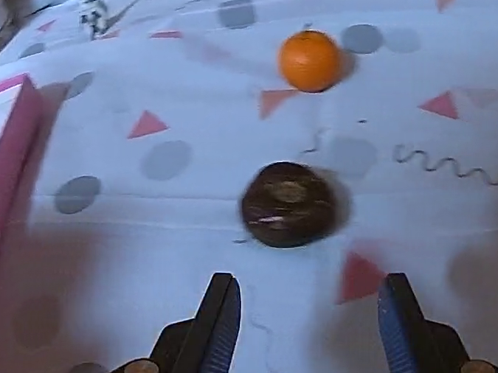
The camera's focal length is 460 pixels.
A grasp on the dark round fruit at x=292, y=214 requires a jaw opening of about 4.4 centimetres.
